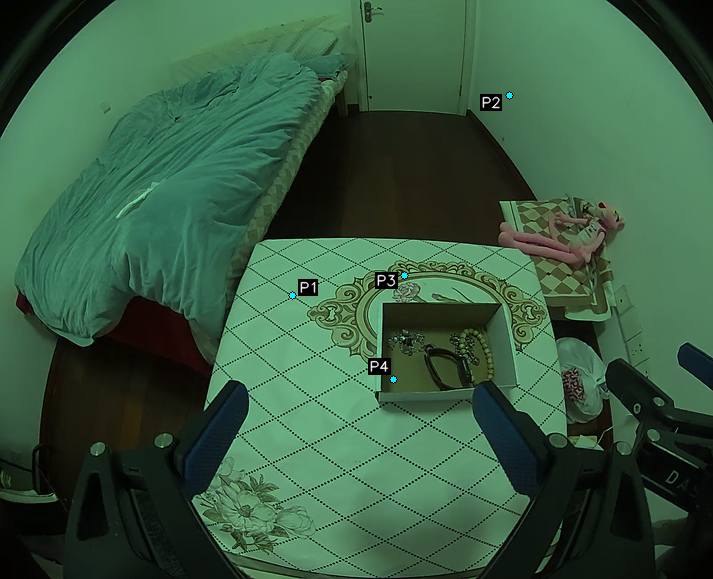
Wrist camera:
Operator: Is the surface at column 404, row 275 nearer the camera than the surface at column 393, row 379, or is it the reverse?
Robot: surface at column 393, row 379
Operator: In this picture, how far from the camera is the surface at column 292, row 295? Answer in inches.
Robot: 18.3
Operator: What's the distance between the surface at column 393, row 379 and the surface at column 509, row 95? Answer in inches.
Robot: 70.9
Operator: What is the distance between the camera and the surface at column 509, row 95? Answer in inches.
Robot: 44.3
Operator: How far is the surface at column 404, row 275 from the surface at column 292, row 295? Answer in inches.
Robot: 7.8
